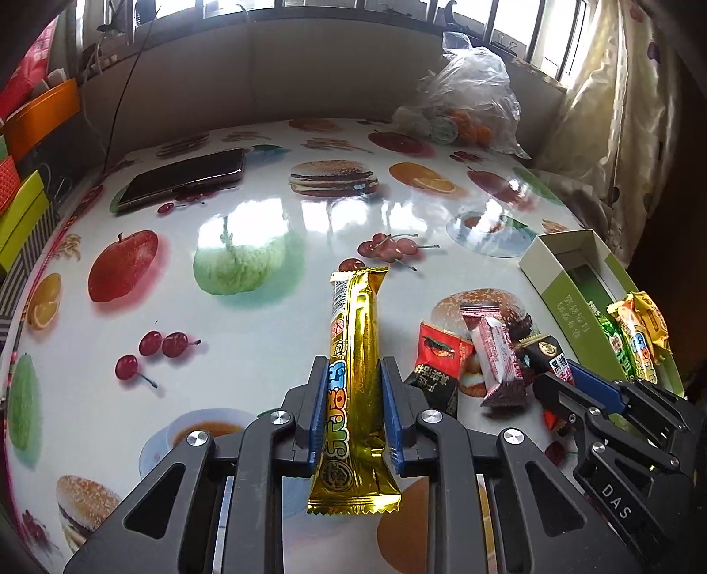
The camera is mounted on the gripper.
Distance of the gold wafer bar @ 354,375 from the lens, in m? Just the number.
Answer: 0.106
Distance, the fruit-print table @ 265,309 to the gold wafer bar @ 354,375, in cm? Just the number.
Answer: 8.6
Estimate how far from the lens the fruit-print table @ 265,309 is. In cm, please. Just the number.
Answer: 16.7
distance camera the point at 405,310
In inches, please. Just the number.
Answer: 7.0
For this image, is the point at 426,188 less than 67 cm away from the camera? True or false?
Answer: True.
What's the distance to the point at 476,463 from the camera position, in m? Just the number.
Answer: 0.063
